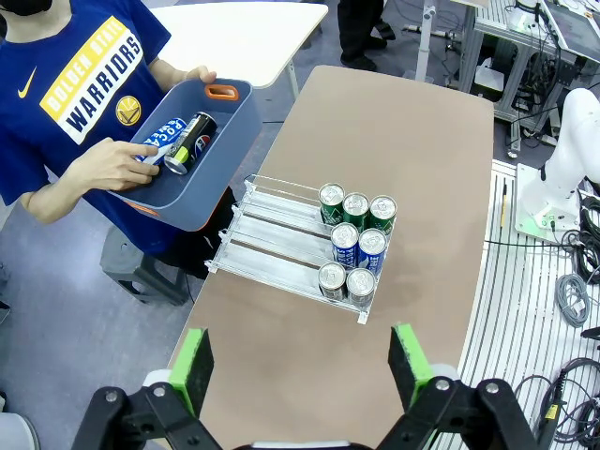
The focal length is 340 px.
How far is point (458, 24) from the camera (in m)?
2.454
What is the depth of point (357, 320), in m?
0.685
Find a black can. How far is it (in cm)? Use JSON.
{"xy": [186, 150], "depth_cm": 56.2}
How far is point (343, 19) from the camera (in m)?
1.948
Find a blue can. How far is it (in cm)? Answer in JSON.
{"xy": [371, 241], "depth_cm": 60.2}
